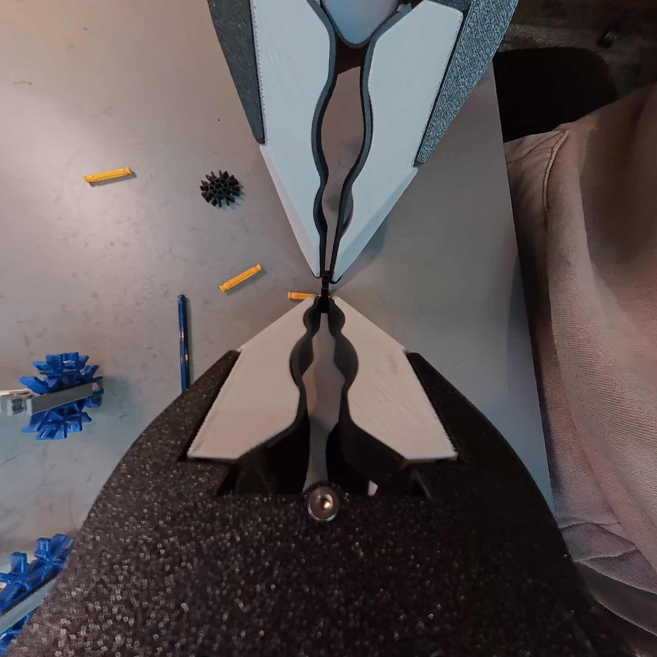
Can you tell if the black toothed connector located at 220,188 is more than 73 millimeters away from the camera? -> yes
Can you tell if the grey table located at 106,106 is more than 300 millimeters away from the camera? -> no
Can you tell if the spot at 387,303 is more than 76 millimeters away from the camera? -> yes
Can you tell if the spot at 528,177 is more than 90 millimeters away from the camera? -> yes
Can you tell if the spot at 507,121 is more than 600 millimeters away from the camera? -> no
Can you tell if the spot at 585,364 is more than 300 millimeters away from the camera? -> no
